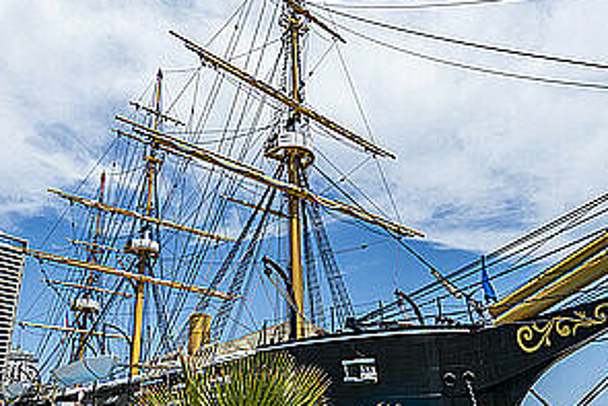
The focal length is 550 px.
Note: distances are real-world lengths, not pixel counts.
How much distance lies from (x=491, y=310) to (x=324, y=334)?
481 cm

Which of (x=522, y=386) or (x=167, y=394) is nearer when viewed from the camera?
(x=167, y=394)

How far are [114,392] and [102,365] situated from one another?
378 cm

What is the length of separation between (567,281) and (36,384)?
1589 inches

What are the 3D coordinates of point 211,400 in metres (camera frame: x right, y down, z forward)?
(-0.97, 2.07, 5.37)

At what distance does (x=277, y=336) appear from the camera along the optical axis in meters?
23.3

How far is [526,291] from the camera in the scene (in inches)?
576

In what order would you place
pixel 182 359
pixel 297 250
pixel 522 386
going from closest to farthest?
pixel 182 359
pixel 522 386
pixel 297 250

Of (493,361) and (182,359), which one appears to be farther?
(493,361)

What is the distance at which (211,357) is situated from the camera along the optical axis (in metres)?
20.2

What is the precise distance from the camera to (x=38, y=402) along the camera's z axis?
38573 millimetres

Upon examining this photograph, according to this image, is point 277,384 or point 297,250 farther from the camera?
point 297,250

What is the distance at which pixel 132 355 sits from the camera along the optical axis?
3759 centimetres

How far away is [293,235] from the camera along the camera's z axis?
23.7 meters

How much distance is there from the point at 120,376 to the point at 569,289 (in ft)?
88.7

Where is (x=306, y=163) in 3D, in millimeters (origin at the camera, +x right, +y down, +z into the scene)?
(-14, -1589, 25440)

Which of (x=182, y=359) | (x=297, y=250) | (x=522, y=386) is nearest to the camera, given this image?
(x=182, y=359)

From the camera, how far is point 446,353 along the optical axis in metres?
15.2

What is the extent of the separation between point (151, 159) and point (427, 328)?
34.0m

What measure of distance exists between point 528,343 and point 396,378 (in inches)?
141

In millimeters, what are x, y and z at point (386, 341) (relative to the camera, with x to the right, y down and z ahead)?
(2281, 4029, 15359)

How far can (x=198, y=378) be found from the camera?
5.75 metres

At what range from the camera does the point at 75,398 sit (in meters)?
31.3
